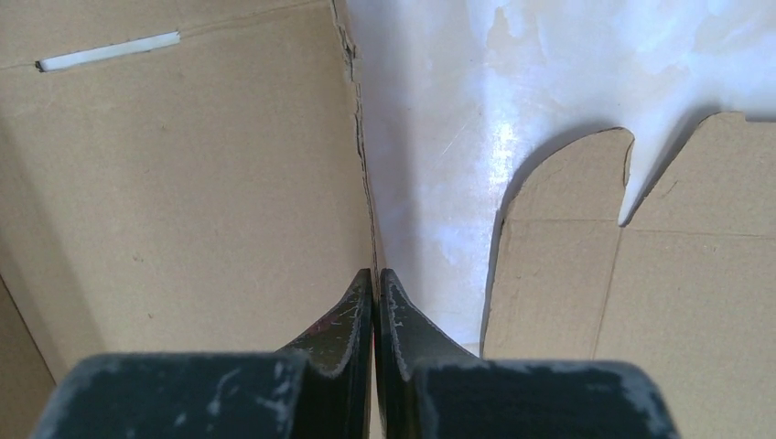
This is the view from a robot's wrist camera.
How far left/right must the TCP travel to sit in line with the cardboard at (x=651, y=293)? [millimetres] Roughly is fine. I'd say 115 mm right.
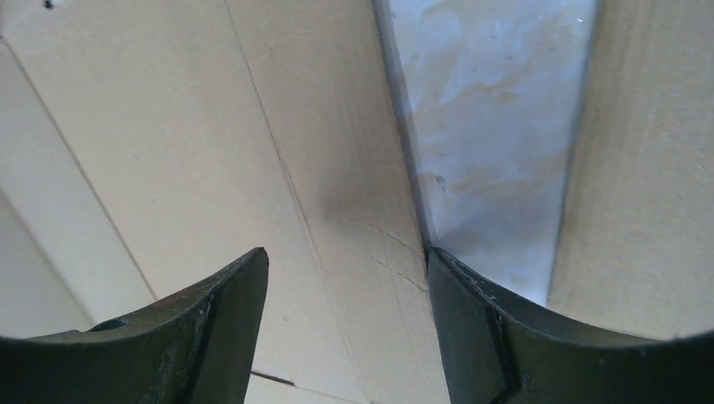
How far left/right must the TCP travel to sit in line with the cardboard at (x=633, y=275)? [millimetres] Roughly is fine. I'd say 94 mm right.
